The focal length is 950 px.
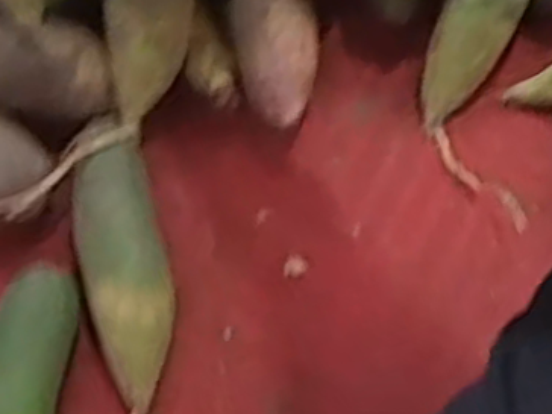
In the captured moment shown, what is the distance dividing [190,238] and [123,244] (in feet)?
0.254

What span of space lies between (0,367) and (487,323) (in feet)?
1.101

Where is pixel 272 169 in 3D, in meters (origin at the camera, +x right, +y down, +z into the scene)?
(-0.001, -0.030, 0.749)

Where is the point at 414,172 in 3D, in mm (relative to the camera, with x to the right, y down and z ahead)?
(111, -28, 750)

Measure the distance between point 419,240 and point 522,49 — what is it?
17.6 cm

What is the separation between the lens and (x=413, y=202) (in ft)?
2.424

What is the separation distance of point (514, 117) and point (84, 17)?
34.1 centimetres

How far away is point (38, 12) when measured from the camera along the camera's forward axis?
2.192 feet

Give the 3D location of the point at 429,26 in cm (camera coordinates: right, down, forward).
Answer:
(12.6, -14.7, 76.1)

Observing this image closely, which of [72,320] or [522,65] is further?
[522,65]

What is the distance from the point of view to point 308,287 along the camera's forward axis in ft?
2.338

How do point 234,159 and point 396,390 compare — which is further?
point 234,159

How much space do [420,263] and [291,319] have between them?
0.347ft

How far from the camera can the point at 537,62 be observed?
74.6cm

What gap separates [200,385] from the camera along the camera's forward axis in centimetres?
68.4

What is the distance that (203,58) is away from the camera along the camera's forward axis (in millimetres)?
727

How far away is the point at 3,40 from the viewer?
25.99 inches

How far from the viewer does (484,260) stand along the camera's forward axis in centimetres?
70.8

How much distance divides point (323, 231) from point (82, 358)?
0.651 ft

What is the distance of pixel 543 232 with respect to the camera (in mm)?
705

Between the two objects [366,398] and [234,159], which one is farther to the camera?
[234,159]
